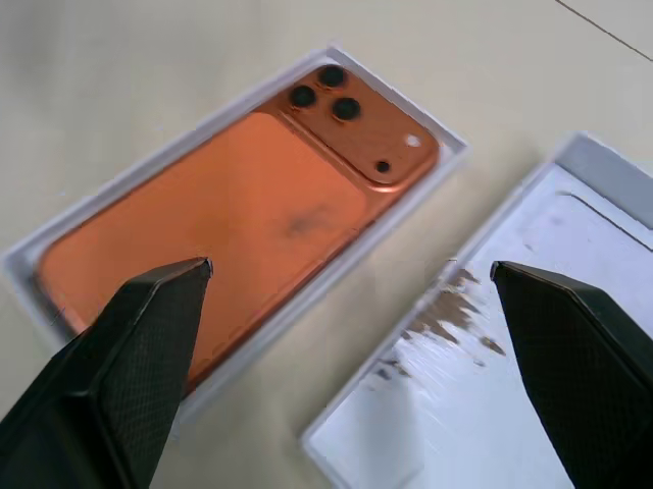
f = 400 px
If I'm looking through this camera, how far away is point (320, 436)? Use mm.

I'd estimate 137 millimetres.

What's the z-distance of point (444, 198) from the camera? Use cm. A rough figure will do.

I'd say 19 centimetres.

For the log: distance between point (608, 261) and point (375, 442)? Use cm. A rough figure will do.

I get 13 centimetres.

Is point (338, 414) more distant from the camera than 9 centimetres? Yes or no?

Yes

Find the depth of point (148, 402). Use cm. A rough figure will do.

About 7 centimetres.

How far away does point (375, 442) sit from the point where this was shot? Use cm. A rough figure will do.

13 centimetres, roughly.

